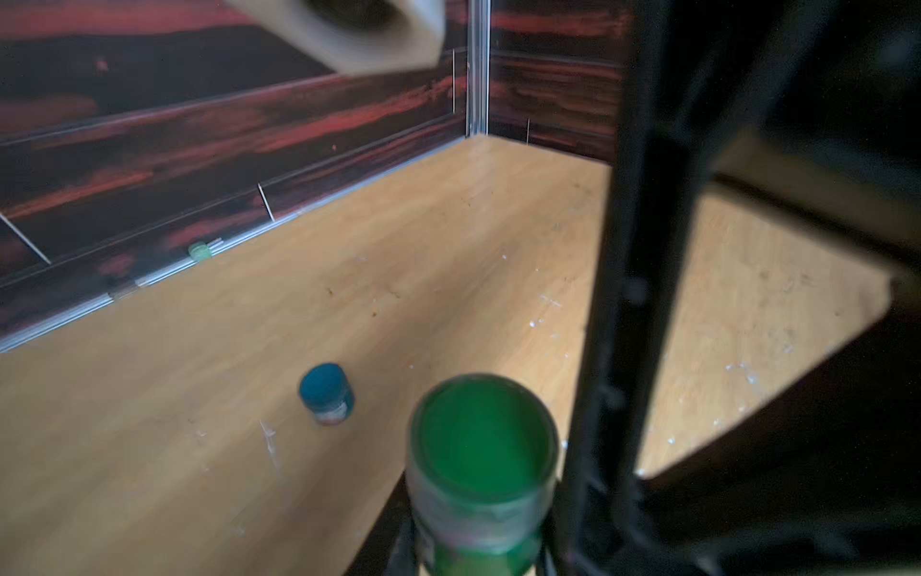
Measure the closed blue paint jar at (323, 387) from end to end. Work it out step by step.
Real span ~ 4.4 cm
Opposite edges: (313, 367), (341, 422)
Span in the image = sqrt((341 - 313)**2 + (422 - 367)**2) = 62 px
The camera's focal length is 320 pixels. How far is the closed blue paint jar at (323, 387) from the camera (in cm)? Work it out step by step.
Distance from the camera = focal length * real span / span in the image = 320 * 4.4 / 62 = 22.7 cm
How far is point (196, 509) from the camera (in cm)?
21.1
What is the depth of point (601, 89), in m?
0.592
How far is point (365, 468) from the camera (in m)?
0.229
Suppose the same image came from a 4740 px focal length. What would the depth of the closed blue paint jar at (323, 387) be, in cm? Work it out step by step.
Distance from the camera = focal length * real span / span in the image = 4740 * 4.4 / 62 = 336.4 cm
